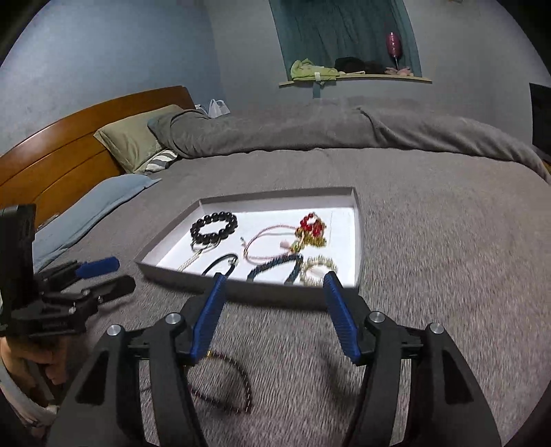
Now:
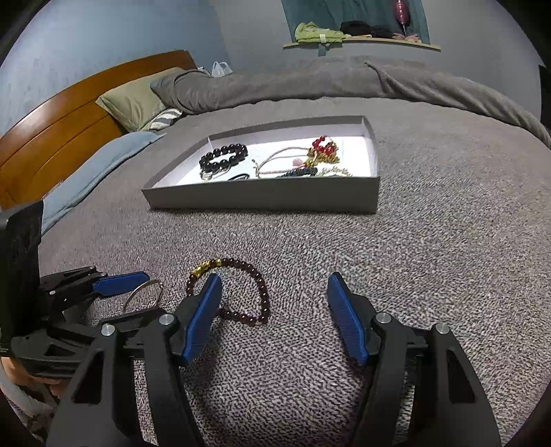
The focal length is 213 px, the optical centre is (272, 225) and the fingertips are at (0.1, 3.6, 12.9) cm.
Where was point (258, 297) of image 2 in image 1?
[243, 390]
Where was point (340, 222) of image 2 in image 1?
[319, 323]
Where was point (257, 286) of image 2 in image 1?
[242, 381]
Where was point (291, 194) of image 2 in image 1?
[275, 294]
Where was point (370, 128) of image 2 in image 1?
[358, 203]
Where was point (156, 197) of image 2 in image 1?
[149, 271]
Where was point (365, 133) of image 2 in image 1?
[354, 205]
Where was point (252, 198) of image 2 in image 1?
[239, 293]
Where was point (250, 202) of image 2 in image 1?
[238, 295]
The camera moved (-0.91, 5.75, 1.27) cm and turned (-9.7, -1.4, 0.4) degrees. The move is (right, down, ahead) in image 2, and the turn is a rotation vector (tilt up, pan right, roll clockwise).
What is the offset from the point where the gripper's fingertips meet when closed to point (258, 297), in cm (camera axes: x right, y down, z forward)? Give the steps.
In image 1: (243, 390)
Lens distortion: too large to triangulate
Depth by eye ≈ 13.2 cm
Right of the camera = (x - centre x) · depth / focal length = (258 - 272) · 13.2 / 213 = -0.9 cm
Down from the camera = (y - centre y) · depth / focal length = (297 - 225) · 13.2 / 213 = 4.5 cm
Offset = (right, down, depth) - fingertips = (-0.9, 4.5, 13.2) - (0.1, 3.6, 12.9) = (-1.0, 0.9, 0.3) cm
Between the fingers? maybe
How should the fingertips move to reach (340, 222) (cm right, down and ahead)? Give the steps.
In image 1: (319, 323)
Lens distortion: too large to triangulate
Depth by eye ≈ 16.6 cm
Right of the camera ≈ 5.5 cm
Down from the camera ≈ -0.2 cm
Offset = (right, down, depth) - fingertips = (5.5, -0.2, 16.6) - (0.1, 3.6, 12.9) = (5.4, -3.8, 3.7) cm
Between the fingers? no
